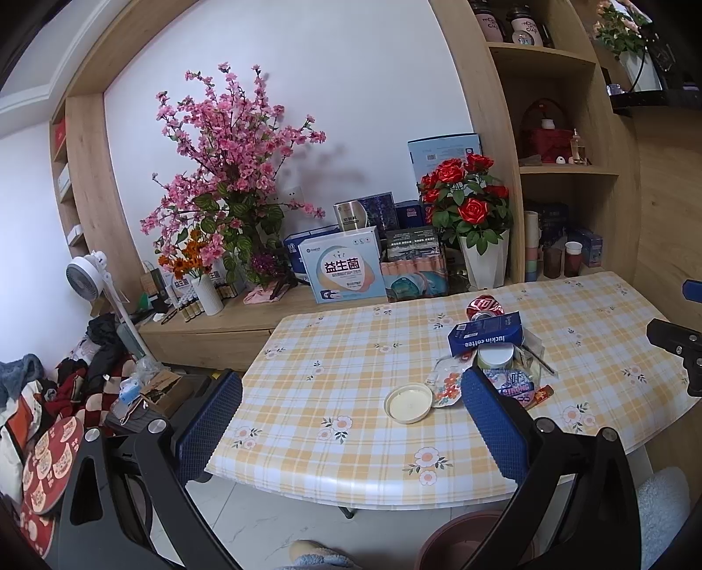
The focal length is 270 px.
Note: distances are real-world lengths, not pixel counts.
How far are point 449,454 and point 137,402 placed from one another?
1.276m

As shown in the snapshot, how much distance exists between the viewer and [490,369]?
16.93 inches

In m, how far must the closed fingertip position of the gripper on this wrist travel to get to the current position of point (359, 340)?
0.570

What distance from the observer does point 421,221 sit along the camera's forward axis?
0.956 metres

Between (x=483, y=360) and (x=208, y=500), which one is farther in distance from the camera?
(x=208, y=500)

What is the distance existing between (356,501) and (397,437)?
132mm

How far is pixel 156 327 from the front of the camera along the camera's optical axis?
4.156 ft

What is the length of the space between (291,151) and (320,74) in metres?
0.388

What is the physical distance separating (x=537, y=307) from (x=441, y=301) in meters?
0.285

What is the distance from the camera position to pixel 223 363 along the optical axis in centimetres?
115.9

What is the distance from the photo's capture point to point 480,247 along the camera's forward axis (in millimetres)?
643

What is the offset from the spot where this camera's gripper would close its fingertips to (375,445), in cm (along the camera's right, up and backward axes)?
(4.5, -22.4, -27.1)

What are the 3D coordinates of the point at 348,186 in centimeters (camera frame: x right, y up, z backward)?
(-0.2, 43.6, -106.5)

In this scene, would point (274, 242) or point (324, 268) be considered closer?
point (324, 268)

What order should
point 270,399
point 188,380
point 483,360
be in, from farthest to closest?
point 188,380 > point 270,399 > point 483,360

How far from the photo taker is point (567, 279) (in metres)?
0.662

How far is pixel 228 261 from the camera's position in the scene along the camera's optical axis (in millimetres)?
1156

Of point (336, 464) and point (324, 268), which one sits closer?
point (336, 464)

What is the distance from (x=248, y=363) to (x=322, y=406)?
0.704 metres

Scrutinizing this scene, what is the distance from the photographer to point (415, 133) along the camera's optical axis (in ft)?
2.966

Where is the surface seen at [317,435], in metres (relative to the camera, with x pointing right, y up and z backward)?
(-0.059, -0.266, -0.446)

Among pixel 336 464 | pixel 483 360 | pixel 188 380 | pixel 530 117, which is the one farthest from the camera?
pixel 188 380

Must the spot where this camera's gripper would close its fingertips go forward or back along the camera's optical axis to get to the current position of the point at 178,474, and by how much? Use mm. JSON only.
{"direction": "back", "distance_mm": 76}

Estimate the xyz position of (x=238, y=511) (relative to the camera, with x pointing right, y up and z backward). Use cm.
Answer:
(-40.7, -80.7, -68.3)

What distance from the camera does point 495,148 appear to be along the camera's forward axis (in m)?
0.671

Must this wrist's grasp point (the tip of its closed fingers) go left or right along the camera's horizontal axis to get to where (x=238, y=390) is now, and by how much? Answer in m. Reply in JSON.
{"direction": "left", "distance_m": 0.046}

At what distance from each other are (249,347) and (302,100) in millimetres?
1065
